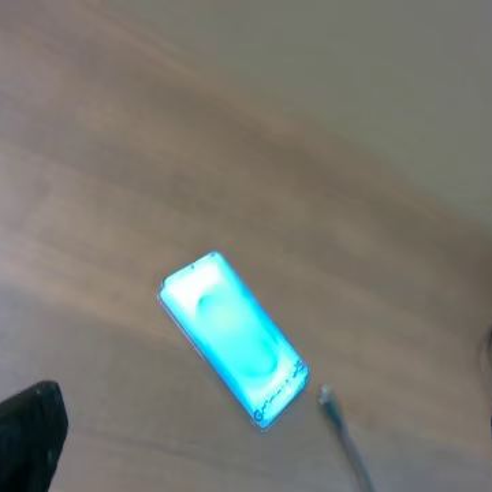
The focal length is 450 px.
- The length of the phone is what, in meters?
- 0.145 m.
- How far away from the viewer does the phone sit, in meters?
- 0.380 m.
